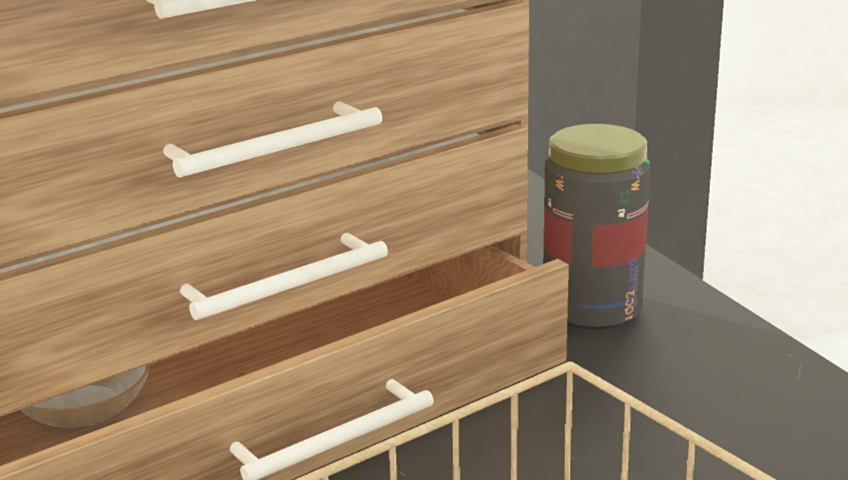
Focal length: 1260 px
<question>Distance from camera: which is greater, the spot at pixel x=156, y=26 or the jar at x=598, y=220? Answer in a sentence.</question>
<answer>In this photo, of the spot at pixel x=156, y=26 and the jar at x=598, y=220, the more distant one is the jar at x=598, y=220.</answer>
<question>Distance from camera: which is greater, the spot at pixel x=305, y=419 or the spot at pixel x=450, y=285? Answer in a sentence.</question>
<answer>In this photo, of the spot at pixel x=305, y=419 and the spot at pixel x=450, y=285, the more distant one is the spot at pixel x=450, y=285.</answer>
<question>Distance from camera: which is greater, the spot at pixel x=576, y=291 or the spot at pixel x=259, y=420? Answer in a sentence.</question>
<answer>In this photo, of the spot at pixel x=576, y=291 and the spot at pixel x=259, y=420, the more distant one is the spot at pixel x=576, y=291.</answer>
